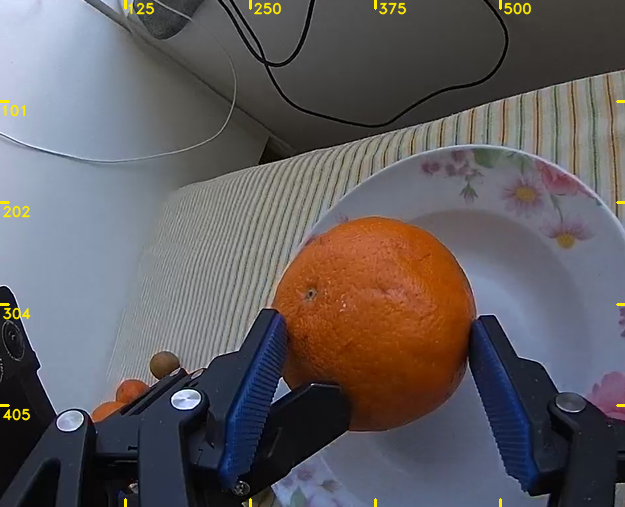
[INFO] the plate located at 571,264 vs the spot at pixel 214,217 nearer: The plate located at 571,264
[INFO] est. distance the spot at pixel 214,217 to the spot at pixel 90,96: 286 millimetres
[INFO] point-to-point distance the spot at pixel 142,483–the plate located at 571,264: 134 millimetres
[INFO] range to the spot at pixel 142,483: 55 millimetres
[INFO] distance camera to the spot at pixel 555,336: 122 millimetres
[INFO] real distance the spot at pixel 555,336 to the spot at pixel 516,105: 122 millimetres
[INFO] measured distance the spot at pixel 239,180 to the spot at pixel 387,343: 293 millimetres
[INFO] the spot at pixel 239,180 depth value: 369 millimetres
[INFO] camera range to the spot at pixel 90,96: 469 millimetres
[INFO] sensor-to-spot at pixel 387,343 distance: 103 millimetres
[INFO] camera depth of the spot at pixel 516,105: 180 millimetres
